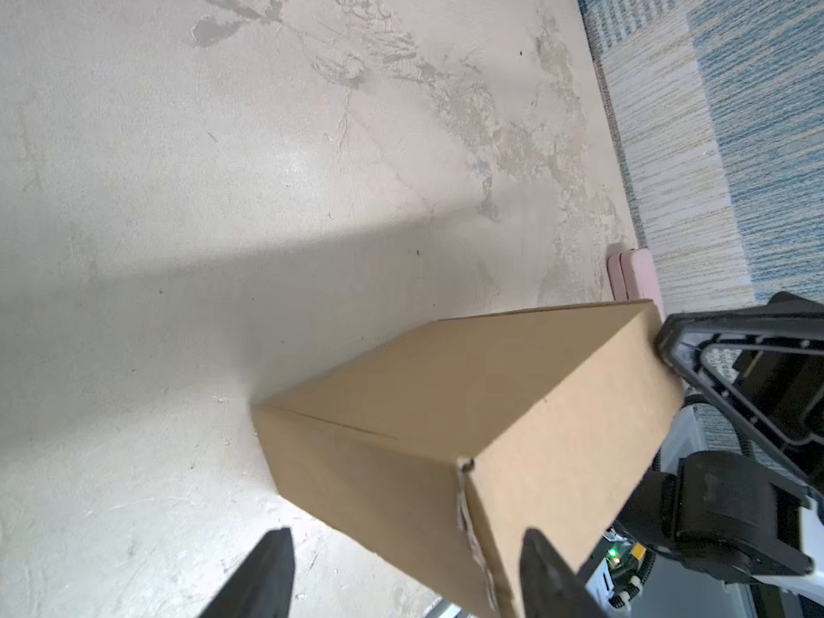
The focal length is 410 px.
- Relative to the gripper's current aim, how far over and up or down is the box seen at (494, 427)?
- Right 0.025 m, then up 0.009 m.
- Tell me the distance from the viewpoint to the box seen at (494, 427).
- About 0.118 m.
